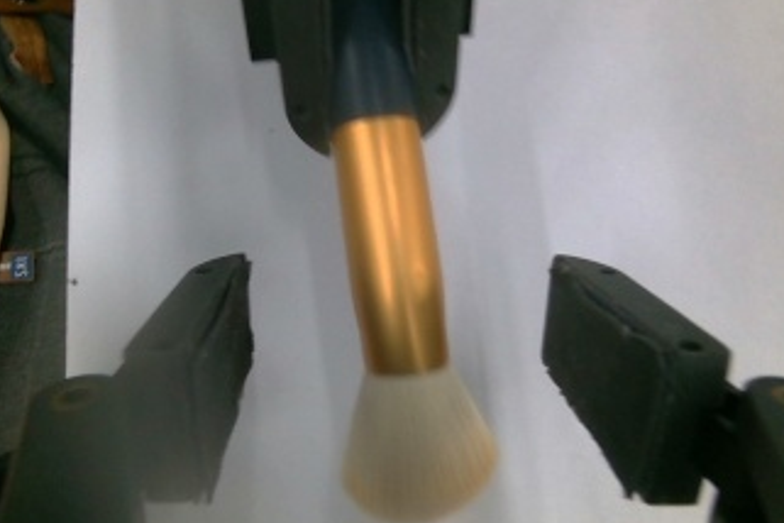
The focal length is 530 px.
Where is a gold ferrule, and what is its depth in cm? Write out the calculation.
Location: (379, 152)
Endpoints: (373, 119), (409, 373)
Size in pixels = sqrt((409 - 373)^2 + (373 - 119)^2) = 257 px
True size: about 4.6 cm
Distance from the camera = focal length * true size / size in pixels = 530 * 4.6 / 257 = 9.5 cm
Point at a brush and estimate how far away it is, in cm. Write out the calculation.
Location: (421, 455)
Endpoints: (406, 60), (422, 521)
Size in pixels = sqrt((422 - 406)^2 + (521 - 60)^2) = 461 px
True size: about 8.3 cm
Distance from the camera = focal length * true size / size in pixels = 530 * 8.3 / 461 = 9.5 cm
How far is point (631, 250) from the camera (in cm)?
14.8
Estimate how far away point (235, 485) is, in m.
0.153
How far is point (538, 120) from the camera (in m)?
0.155
